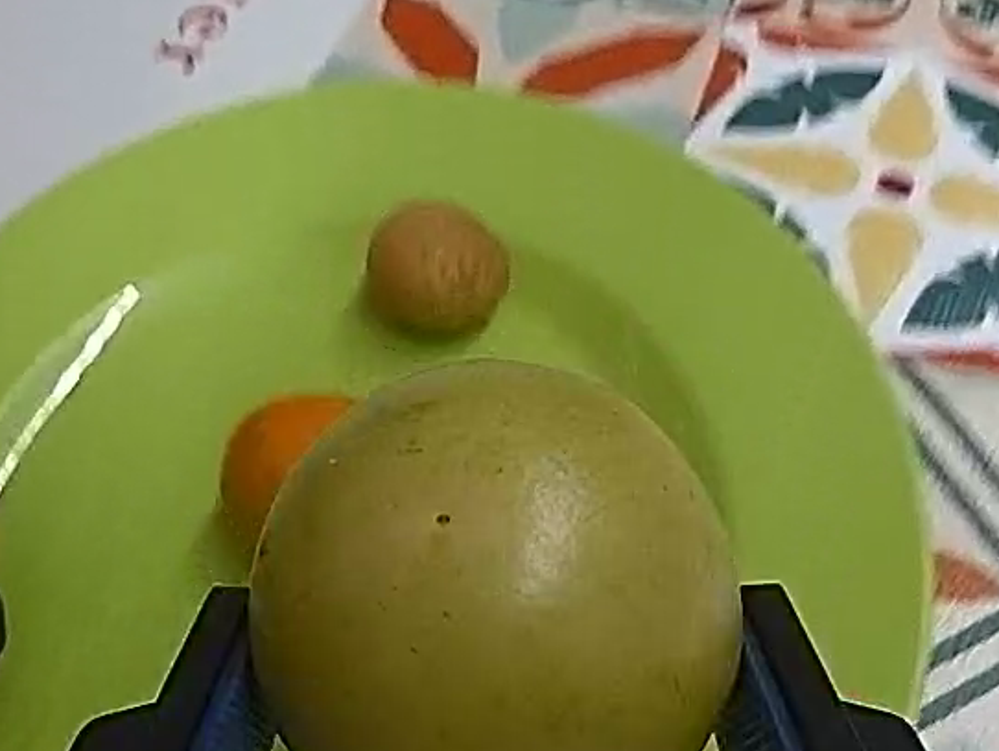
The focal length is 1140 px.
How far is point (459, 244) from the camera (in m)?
0.221
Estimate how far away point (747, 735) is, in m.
0.102
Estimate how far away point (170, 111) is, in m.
0.301
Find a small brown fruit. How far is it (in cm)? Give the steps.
Position in the image: (432, 264)
Edges: (365, 269), (509, 269)
Size in pixels = 509 − 365 = 144 px
True size ≈ 2.8 cm
Depth = focal length × true size ÷ size in pixels = 1140 × 2.8 ÷ 144 = 22.2 cm
